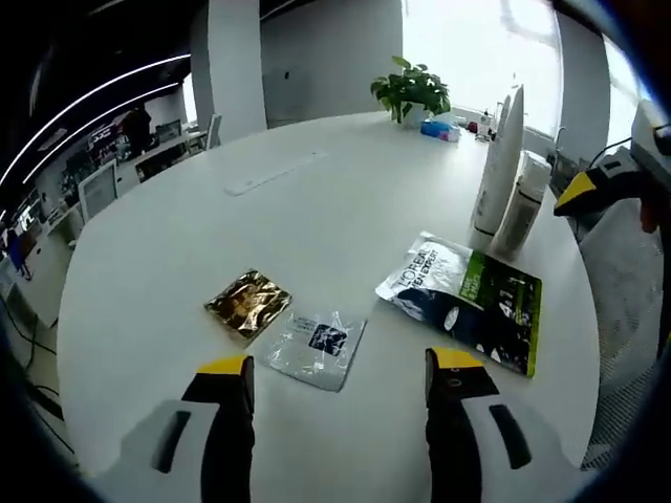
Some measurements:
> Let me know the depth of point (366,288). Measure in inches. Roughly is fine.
Approximately 8 in
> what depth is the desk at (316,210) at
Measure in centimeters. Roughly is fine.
Approximately 29 cm
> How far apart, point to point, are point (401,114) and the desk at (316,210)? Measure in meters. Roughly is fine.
Approximately 0.81 m
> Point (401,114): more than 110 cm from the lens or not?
No
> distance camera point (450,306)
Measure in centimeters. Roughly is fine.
Approximately 17 cm
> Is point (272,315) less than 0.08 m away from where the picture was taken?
No
